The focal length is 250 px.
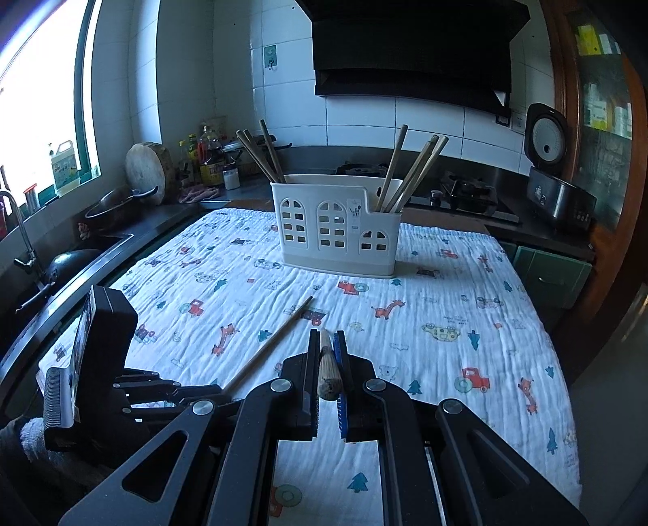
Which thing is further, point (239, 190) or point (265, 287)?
point (239, 190)

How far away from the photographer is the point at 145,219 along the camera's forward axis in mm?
757

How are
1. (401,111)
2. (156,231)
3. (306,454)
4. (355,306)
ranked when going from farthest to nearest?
1. (401,111)
2. (156,231)
3. (355,306)
4. (306,454)

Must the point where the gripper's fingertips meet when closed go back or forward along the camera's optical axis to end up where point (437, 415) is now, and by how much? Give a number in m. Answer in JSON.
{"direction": "back", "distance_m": 0.066}

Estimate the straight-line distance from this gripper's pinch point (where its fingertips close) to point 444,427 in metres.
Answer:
0.080

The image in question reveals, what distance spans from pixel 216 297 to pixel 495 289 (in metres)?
0.445

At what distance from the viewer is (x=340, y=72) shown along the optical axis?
2.731 ft

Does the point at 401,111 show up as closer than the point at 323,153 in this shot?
Yes

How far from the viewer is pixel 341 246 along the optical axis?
14.42 inches

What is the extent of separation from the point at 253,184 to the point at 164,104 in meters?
0.624

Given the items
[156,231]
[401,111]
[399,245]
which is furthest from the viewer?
[401,111]

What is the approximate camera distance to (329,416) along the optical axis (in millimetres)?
204

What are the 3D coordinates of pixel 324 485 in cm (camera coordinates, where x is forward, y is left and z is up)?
(14.7, -0.1, -16.8)

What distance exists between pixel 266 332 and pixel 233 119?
4.310ft

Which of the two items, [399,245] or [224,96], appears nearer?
[399,245]

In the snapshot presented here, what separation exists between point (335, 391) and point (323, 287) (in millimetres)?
284

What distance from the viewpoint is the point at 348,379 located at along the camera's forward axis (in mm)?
82

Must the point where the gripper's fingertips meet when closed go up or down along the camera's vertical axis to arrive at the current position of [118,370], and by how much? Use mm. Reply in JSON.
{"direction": "down", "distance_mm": 20}

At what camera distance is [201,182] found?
0.961 meters

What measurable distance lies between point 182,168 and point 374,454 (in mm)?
1144

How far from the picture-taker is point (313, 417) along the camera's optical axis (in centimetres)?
7.0

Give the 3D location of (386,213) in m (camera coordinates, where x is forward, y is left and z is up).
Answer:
(0.322, -0.086, 0.084)

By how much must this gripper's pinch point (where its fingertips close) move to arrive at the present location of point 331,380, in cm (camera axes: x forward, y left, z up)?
(-4.9, -0.2, 0.1)

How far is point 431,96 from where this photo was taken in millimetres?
780

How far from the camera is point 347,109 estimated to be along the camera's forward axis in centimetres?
97.1

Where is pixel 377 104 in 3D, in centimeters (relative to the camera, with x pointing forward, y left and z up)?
(92.0, -24.6, 77.8)

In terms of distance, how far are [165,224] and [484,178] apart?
4.413ft
